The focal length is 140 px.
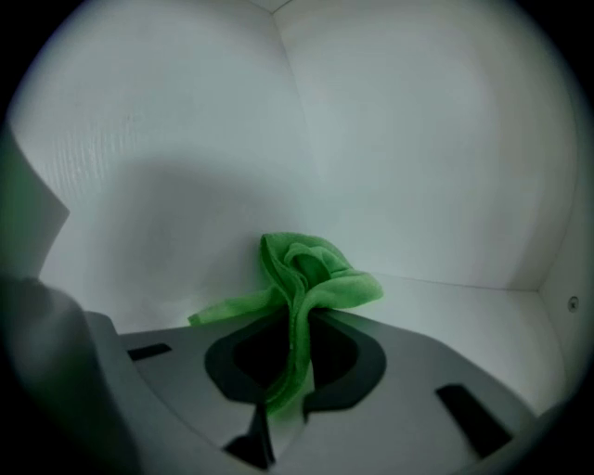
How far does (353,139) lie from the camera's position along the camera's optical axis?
4.62 inches

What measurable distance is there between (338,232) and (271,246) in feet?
0.31

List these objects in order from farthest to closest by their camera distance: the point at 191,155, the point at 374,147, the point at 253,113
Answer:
the point at 374,147, the point at 253,113, the point at 191,155

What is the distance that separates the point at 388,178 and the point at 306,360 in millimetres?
175

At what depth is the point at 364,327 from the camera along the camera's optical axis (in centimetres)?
6.5

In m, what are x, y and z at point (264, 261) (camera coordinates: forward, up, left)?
(0.110, -0.019, 0.027)

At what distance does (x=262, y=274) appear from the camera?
4.70 inches

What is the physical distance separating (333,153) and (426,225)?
12.2 cm

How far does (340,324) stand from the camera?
0.231 feet

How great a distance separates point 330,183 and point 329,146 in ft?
0.13

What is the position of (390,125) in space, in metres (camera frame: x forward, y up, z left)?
(0.092, 0.100, -0.082)

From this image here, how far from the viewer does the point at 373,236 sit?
0.499 ft

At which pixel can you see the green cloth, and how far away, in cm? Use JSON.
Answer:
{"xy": [314, 270], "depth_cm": 11.0}

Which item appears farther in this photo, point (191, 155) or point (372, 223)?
point (372, 223)

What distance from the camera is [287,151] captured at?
0.369 ft

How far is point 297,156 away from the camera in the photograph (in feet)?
0.40

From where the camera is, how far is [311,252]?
4.40 inches

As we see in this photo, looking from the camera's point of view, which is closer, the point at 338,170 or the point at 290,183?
the point at 290,183
